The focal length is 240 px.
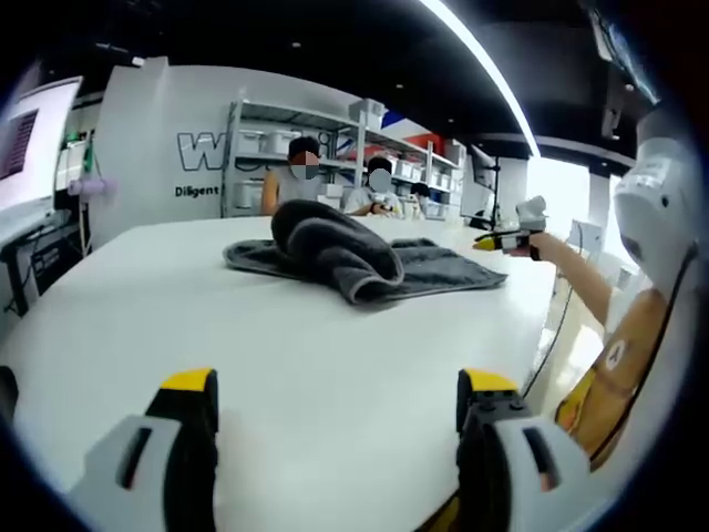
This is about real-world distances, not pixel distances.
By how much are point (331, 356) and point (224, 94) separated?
3024 millimetres

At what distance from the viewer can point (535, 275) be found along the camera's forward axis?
1.632 feet

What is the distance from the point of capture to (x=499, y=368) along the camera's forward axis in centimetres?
16.3

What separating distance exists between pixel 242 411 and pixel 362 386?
84 millimetres

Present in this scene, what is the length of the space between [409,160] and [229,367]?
4403 millimetres

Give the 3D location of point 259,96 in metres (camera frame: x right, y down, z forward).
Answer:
(-1.089, -2.059, 2.125)

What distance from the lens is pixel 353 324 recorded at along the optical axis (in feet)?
0.77

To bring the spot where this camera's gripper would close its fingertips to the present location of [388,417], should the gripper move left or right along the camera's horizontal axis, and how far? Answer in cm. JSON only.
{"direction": "right", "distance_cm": 2.7}

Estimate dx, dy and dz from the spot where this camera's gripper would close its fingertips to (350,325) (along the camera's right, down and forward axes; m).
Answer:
(0.004, 0.008, 0.108)

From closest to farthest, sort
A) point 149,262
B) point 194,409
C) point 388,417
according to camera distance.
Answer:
point 194,409 → point 388,417 → point 149,262

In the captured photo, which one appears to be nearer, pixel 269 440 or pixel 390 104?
pixel 269 440

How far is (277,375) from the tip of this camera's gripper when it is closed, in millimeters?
63

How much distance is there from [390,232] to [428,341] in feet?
2.49

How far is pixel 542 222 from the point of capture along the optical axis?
1.183ft

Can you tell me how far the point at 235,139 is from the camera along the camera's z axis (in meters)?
1.94

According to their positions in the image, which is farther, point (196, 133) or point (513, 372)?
point (196, 133)

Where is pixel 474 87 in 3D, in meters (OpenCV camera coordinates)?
(2.074, -2.984, 2.581)

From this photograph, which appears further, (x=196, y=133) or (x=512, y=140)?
(x=512, y=140)

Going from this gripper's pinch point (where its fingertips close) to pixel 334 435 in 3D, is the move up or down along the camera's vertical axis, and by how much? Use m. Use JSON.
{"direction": "down", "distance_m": 0.045}

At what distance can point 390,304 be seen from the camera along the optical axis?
0.29 metres

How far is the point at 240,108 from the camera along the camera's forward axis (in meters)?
1.77

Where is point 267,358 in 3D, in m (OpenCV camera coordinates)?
(-0.065, 0.073, 0.168)

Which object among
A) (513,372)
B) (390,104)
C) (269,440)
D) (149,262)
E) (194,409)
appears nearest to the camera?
(194,409)

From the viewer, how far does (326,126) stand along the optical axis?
2.50 m

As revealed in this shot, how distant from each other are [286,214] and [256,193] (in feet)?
7.25

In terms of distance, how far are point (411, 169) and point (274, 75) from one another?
2.62 meters

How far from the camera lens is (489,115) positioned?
11.154ft
